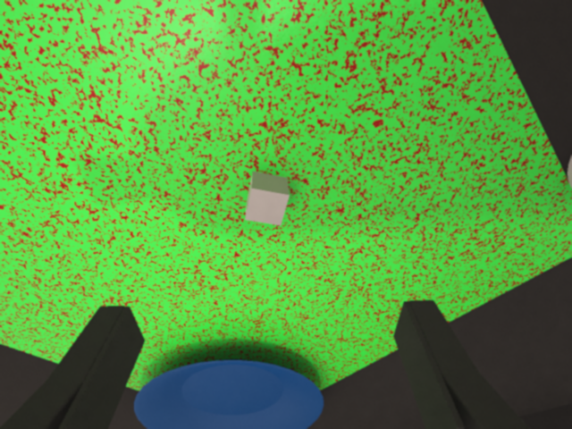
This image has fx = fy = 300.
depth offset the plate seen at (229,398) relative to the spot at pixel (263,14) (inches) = 8.1
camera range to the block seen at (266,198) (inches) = 7.2
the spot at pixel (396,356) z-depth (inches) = 13.1
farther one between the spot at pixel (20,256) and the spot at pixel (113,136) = spot at pixel (20,256)
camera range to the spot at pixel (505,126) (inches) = 7.5
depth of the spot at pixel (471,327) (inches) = 12.3
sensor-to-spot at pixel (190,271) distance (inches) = 9.6
